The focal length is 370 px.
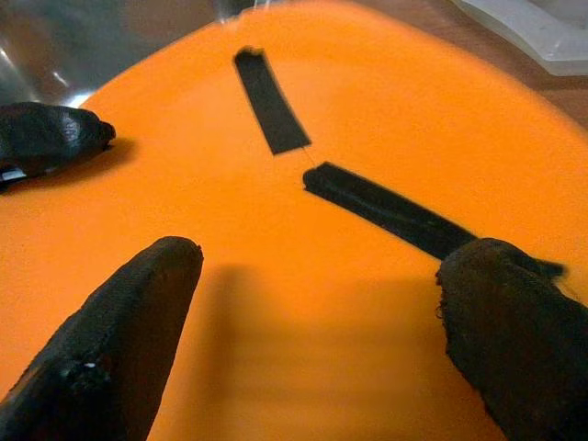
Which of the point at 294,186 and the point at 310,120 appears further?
the point at 310,120

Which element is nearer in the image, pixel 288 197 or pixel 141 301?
pixel 141 301

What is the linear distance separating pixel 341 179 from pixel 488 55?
0.15 m

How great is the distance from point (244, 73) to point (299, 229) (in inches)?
3.70

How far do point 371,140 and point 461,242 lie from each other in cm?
5.5

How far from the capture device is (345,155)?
0.14m

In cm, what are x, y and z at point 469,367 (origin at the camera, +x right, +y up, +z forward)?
(4.0, -3.4, 8.4)

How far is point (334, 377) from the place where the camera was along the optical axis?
97mm

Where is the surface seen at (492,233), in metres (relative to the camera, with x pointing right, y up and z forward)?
(0.061, -0.005, 0.112)

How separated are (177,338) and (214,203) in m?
0.06

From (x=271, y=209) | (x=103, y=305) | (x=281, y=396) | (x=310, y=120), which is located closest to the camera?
(x=103, y=305)

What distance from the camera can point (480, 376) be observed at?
0.265 feet

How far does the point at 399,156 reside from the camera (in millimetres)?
140

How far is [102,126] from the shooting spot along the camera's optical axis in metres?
0.16

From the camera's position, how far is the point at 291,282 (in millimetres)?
112

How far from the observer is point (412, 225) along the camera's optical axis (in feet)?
0.40

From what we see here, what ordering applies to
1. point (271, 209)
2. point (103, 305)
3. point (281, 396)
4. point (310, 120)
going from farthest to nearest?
1. point (310, 120)
2. point (271, 209)
3. point (281, 396)
4. point (103, 305)

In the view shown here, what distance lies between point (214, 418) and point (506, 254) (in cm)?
7.8

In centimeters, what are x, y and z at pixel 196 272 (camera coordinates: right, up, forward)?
(-2.5, -1.4, 9.7)

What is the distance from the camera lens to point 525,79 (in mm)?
198

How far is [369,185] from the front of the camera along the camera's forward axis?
5.19 inches

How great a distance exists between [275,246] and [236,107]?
0.246 feet

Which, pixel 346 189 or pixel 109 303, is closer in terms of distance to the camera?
pixel 109 303
